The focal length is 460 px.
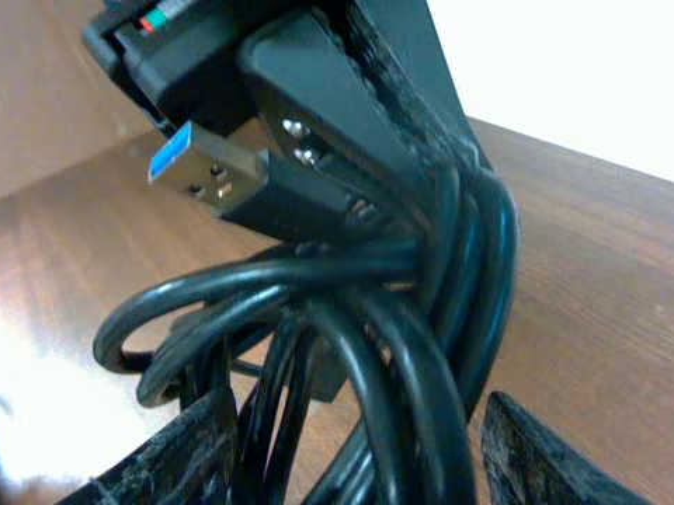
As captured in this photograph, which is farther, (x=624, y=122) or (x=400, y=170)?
(x=624, y=122)

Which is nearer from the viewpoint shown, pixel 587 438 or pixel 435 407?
pixel 435 407

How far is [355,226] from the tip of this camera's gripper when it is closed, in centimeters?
5.1

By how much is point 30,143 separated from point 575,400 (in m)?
0.929

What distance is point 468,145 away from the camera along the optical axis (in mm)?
111

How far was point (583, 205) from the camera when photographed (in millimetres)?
520

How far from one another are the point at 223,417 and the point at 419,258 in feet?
0.160

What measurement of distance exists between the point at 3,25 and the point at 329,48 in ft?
2.873

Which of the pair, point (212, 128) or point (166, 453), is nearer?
point (166, 453)

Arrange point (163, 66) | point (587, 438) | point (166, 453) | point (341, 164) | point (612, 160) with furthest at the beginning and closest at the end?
1. point (612, 160)
2. point (587, 438)
3. point (341, 164)
4. point (163, 66)
5. point (166, 453)

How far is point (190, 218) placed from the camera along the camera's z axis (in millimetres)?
671

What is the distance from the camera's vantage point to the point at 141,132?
93.2 centimetres

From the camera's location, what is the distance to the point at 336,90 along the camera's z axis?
0.348 feet

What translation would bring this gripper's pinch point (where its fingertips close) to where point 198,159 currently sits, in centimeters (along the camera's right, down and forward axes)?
(-3.5, -5.4, 0.4)

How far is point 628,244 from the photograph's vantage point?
46.2 centimetres

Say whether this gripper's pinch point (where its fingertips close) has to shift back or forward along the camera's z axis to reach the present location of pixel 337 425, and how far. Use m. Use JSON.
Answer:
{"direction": "forward", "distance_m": 0.294}

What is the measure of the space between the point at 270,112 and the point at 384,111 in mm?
29

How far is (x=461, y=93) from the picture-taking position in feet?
2.347

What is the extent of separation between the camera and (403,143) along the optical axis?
11.1cm

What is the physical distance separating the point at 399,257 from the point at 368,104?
1.53 inches

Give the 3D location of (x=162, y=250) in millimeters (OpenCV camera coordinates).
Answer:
(-234, -3, 627)

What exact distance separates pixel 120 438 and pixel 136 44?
0.417 metres

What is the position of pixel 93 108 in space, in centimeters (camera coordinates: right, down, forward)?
(-44.9, -26.6, 86.5)

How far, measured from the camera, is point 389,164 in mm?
110

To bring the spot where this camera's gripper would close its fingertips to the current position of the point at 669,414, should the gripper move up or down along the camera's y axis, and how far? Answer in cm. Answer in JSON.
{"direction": "down", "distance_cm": 9.0}

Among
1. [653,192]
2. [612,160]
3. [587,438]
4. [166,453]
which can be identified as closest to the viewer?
[166,453]

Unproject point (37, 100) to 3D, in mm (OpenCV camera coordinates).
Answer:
(-514, -262, 809)
